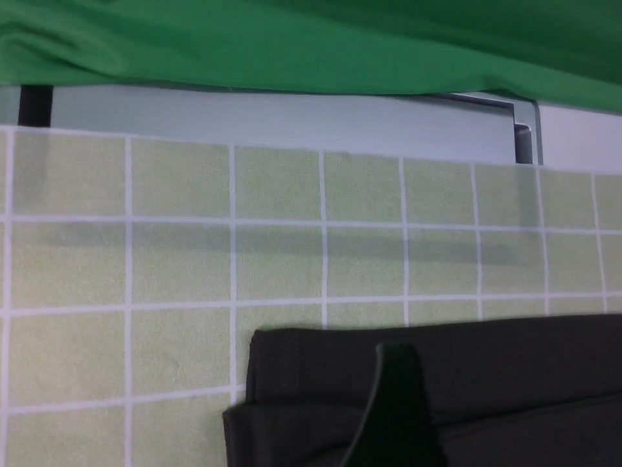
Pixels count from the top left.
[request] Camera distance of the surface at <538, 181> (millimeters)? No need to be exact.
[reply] 358
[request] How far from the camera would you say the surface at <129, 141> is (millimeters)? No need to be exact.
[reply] 272
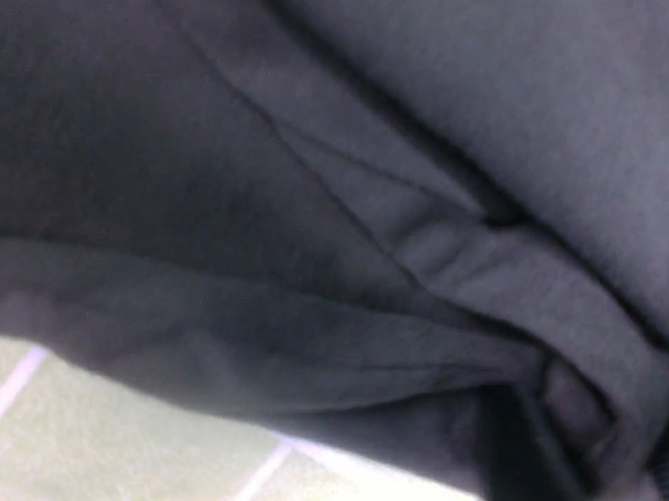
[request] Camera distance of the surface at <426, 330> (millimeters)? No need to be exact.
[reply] 126
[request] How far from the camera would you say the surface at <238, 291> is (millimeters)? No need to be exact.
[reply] 123
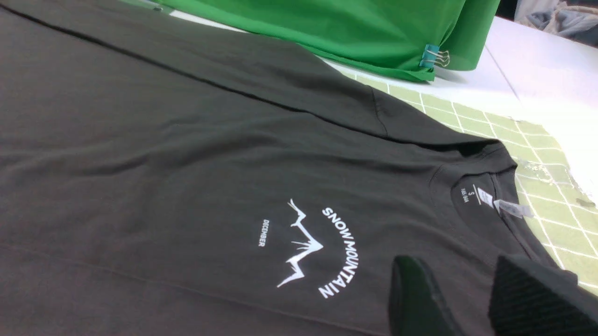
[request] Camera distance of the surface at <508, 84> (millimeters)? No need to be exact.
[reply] 785
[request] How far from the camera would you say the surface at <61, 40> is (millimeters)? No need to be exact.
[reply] 487
